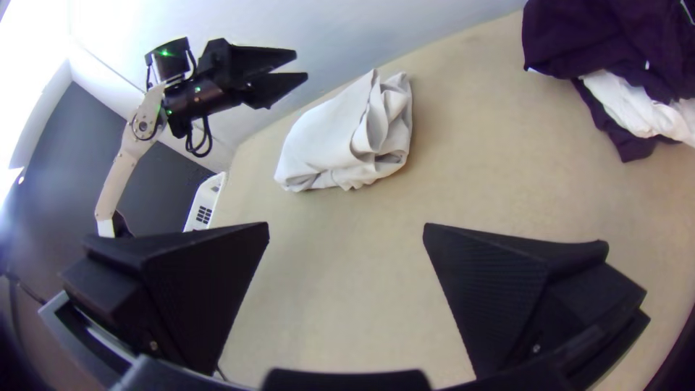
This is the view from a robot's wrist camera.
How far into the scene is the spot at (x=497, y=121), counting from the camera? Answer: approx. 281 mm
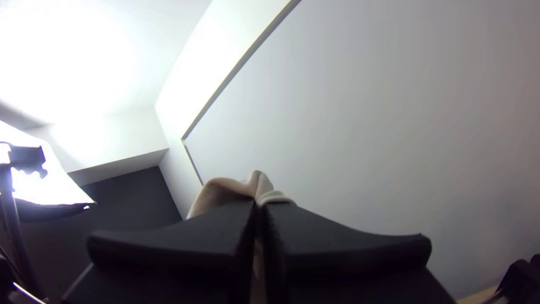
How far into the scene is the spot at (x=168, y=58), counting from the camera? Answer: approx. 1338 mm
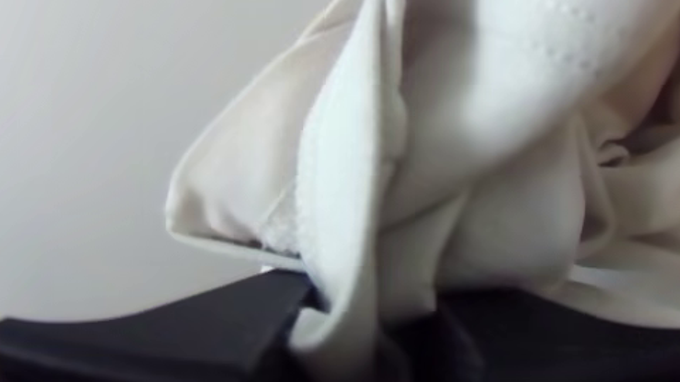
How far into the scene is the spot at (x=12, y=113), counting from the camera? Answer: approx. 402 mm
